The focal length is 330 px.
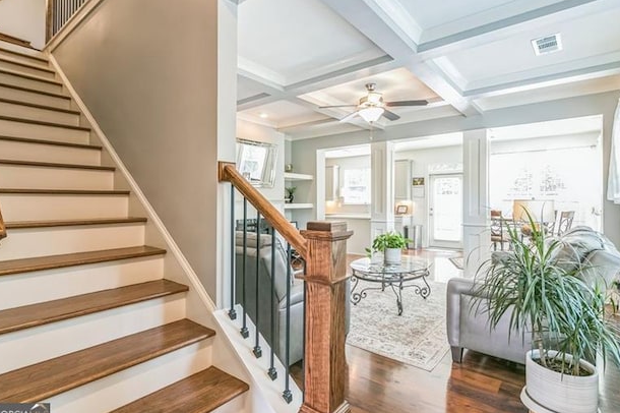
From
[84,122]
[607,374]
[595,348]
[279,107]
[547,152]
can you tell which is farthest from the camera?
[547,152]

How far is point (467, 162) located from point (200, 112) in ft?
15.7

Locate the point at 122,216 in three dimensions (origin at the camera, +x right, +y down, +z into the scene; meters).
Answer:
(-1.33, 0.07, 2.33)

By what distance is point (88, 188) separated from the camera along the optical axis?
94.8 inches

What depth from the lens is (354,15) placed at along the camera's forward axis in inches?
98.3

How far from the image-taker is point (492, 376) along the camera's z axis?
2300mm

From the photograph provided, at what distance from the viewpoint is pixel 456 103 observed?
4547 millimetres

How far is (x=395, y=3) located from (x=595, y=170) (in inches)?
264

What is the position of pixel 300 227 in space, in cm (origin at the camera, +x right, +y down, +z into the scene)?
(-22, 48, 754)

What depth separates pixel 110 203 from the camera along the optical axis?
2.29 meters

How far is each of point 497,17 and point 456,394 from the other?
2844mm

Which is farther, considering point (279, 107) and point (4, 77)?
point (279, 107)

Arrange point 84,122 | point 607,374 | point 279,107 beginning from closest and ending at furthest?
point 607,374 → point 84,122 → point 279,107

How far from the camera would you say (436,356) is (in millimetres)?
2607

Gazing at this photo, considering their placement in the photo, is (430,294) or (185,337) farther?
(430,294)

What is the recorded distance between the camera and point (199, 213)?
1.82 m

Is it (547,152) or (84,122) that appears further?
(547,152)

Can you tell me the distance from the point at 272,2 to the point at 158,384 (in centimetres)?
270

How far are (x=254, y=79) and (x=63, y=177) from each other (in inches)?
91.6

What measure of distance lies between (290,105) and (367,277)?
3168 millimetres

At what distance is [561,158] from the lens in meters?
7.16

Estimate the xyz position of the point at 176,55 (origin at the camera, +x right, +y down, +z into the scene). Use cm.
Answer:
(-81, -91, 200)

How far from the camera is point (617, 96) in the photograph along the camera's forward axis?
4.28 metres
